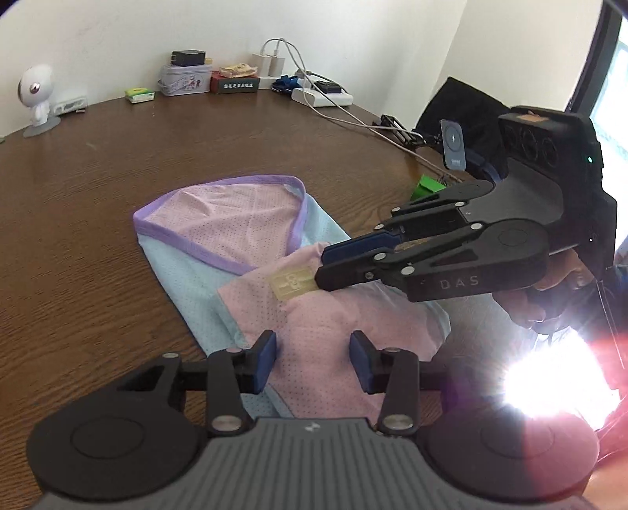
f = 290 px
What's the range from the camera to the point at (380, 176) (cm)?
39.4 cm.
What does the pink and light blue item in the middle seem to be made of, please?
Soft fabric
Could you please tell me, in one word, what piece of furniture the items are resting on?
Table
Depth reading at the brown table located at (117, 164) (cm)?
27.9 cm.
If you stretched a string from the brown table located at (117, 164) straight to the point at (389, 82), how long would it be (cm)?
102.8 cm.
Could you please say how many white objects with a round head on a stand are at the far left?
Just one
